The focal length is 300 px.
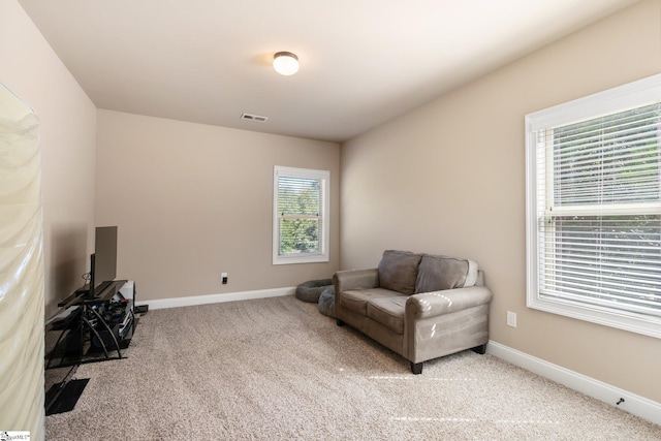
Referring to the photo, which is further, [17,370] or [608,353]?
[608,353]

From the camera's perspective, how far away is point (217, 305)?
167 inches

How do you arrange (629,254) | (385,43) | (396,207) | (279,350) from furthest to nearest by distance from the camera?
(396,207) > (279,350) > (385,43) > (629,254)

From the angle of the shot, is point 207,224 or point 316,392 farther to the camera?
point 207,224

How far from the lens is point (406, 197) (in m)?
3.84

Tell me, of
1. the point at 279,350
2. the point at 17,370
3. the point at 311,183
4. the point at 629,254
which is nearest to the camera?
the point at 17,370

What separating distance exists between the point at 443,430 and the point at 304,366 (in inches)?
46.2

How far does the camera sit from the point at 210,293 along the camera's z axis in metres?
4.33

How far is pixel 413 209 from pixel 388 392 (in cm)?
221

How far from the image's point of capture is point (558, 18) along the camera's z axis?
2037 mm

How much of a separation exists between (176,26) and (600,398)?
3994 millimetres

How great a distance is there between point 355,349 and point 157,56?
10.5ft

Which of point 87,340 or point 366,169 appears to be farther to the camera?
point 366,169

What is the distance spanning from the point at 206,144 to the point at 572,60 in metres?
4.20

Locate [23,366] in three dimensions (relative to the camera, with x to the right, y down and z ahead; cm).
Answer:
(-130, 62, 125)

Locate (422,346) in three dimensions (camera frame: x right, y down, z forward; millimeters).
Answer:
(748, 1020, 2391)

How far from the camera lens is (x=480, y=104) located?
2883mm

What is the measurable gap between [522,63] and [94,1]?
3242mm

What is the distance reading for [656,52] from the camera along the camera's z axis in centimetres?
182

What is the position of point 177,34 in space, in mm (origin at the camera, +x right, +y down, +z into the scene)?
(-1174, -1423, 2260)

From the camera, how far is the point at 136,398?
6.67ft

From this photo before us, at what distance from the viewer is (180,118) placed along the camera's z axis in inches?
159

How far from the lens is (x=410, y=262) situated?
10.9 feet
